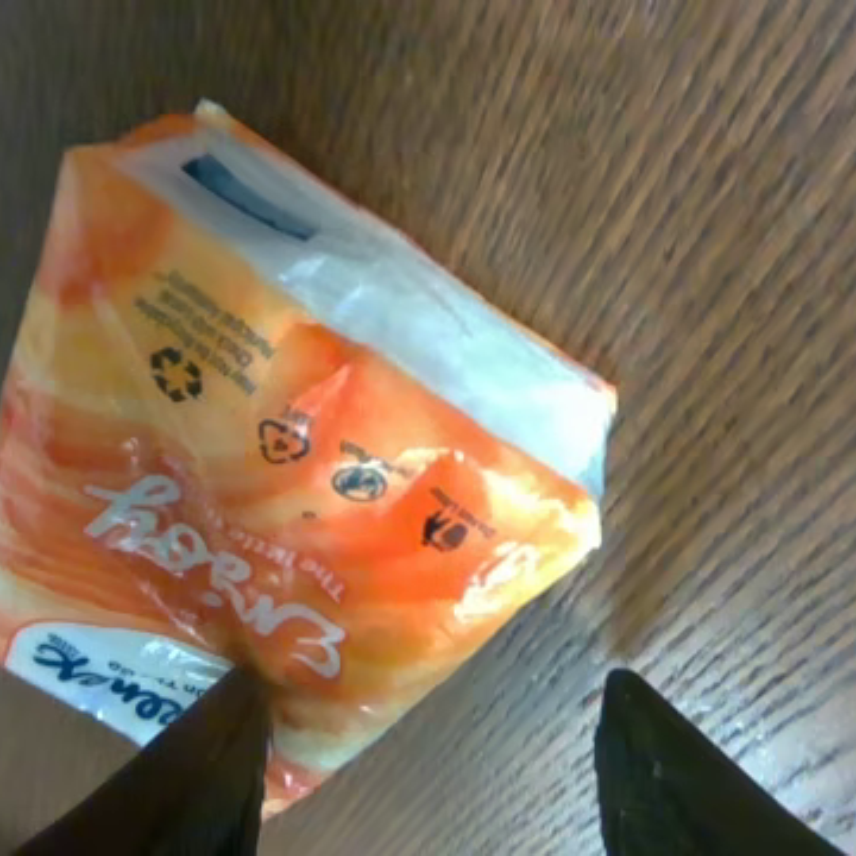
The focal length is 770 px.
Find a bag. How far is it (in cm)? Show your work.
Position in the image: (296, 476)
Endpoints: (22, 327), (479, 644)
Size in the image = sqrt((479 - 22)^2 + (644 - 327)^2) = 556 px
Physical size: about 5.8 cm
Depth = focal length * physical size / size in the image = 770 * 5.8 / 556 = 8.0 cm
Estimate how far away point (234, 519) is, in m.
0.079
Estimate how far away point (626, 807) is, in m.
0.081
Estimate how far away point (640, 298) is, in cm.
7.8
